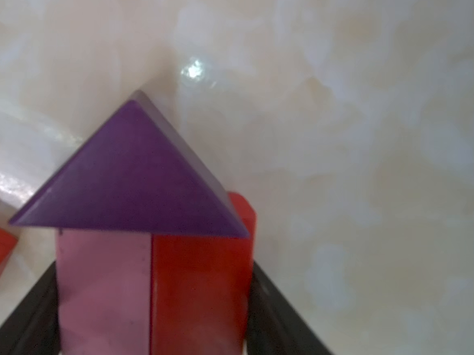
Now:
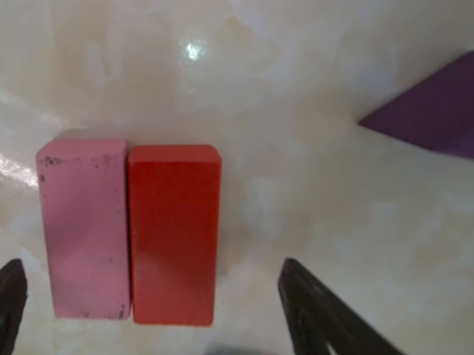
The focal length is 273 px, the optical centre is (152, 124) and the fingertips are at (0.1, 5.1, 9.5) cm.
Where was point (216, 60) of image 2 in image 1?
[290, 120]
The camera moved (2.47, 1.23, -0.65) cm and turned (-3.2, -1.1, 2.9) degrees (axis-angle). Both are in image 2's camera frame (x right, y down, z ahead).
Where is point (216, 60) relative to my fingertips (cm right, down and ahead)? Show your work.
In image 1: (290, 120)
Lens distortion: small
With the camera's turn undone = (290, 120) rotated by (3.2, 1.1, -2.9) degrees = (296, 97)
Shift in x = 296 - 216 = 80 px
Pixels from centre = 296 - 152 = 144 px
Depth = (focal length × move right - pixels from centre × move ahead) / shift = (273 × 2.47 - 144 × (-0.65)) / 80 = (674.31 - (-93.6)) / 80 = 767.91 / 80 = 9.6 cm
Right of the camera ≈ 2.3 cm
Down from the camera ≈ -2.1 cm
From the fingertips = (right, down, depth) - fingertips = (2.3, -2.1, 9.6) - (0.1, 5.1, 9.5) = (2.2, -7.2, 0.1) cm
Would the fingertips close on that exact spot? no
